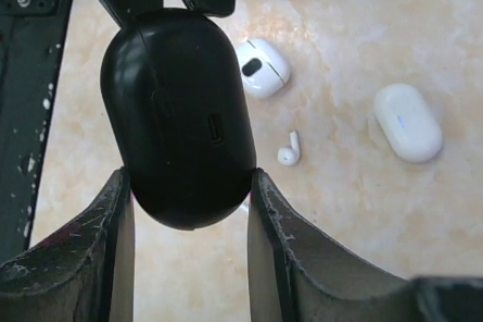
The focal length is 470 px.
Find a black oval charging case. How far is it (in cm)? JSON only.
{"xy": [173, 94], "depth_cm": 12.4}
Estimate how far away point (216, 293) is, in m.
0.399
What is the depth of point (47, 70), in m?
0.490
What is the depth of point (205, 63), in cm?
12.6
